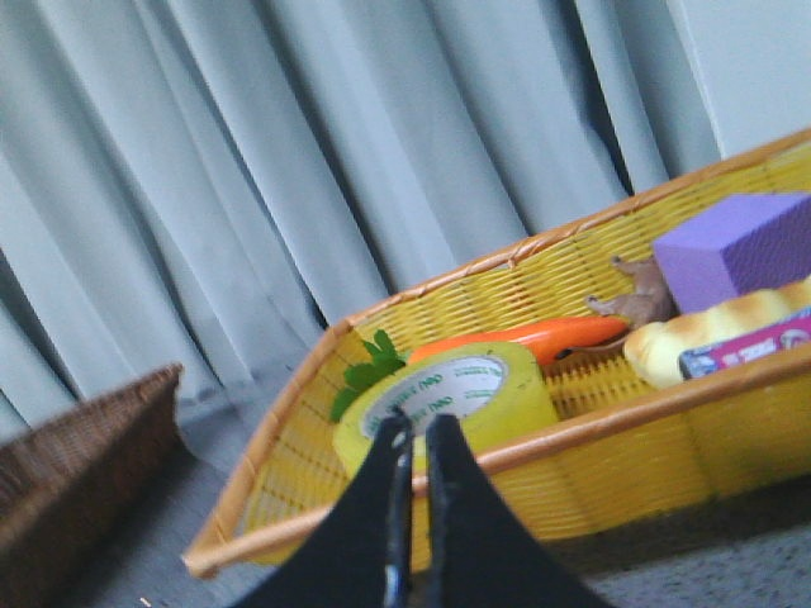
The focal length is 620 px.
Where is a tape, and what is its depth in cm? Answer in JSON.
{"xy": [485, 383], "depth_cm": 34.7}
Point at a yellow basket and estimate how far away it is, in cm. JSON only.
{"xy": [635, 450], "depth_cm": 21.6}
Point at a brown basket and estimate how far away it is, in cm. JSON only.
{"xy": [57, 509], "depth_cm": 41.3}
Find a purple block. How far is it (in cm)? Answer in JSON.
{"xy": [744, 246], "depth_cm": 31.1}
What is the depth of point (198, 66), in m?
0.621
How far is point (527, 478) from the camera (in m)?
0.227
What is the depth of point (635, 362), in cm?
33.1
